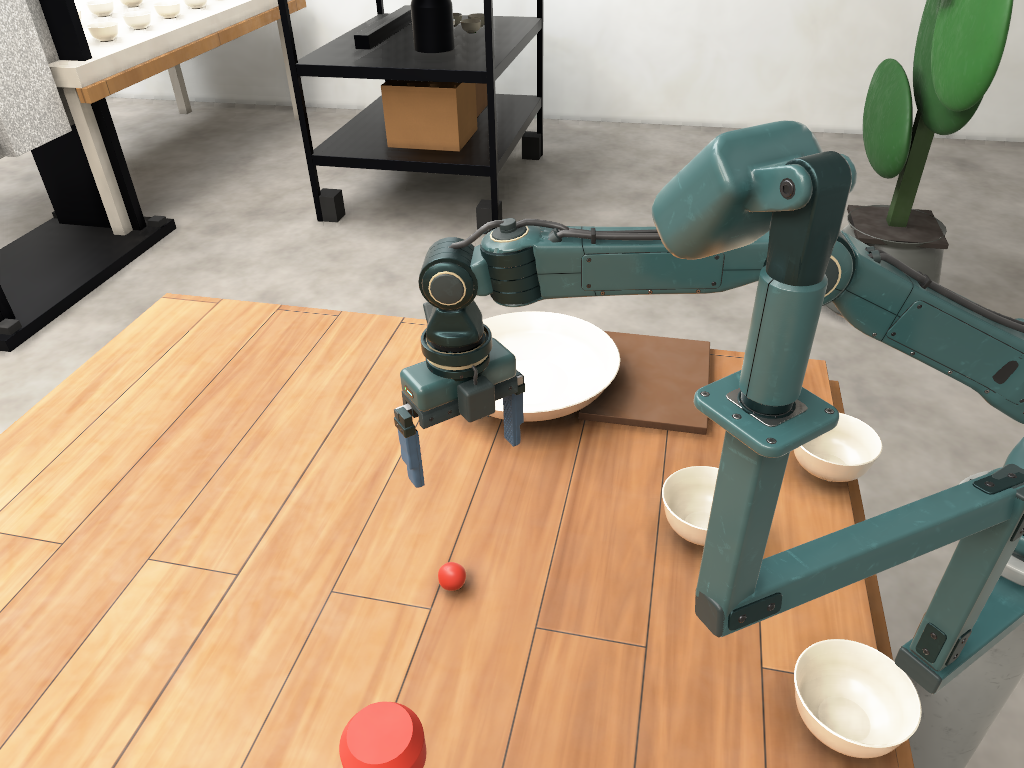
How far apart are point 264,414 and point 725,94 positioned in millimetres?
4205

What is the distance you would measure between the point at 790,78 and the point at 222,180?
130.34 inches

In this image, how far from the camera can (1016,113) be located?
4377mm

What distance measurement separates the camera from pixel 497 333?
1389 mm

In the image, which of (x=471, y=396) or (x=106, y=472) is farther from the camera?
(x=106, y=472)

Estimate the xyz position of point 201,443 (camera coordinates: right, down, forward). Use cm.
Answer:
(-48.5, 9.3, 120.3)

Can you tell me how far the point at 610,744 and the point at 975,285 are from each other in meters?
3.026

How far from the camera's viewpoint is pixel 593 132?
15.586ft

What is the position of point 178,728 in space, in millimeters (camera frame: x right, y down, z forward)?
(-356, 368, 822)

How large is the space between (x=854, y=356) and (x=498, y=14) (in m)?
3.177

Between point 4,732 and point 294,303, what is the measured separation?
95.33 inches

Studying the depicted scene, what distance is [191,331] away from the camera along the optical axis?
147.3cm

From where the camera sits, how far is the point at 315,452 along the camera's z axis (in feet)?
3.873

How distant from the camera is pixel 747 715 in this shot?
82.1 cm

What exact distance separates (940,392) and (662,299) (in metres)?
1.041

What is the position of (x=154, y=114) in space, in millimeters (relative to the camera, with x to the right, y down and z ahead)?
(-2430, -1832, 5236)

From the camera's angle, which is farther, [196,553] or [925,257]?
[925,257]

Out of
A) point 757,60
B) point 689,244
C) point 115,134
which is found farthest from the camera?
point 757,60

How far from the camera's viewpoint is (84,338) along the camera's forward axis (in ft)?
9.620

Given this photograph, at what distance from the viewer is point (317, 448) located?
46.77 inches

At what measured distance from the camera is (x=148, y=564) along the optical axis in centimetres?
100.7

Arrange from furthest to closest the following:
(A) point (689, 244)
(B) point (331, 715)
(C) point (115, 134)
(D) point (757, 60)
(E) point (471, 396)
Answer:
1. (D) point (757, 60)
2. (C) point (115, 134)
3. (B) point (331, 715)
4. (E) point (471, 396)
5. (A) point (689, 244)
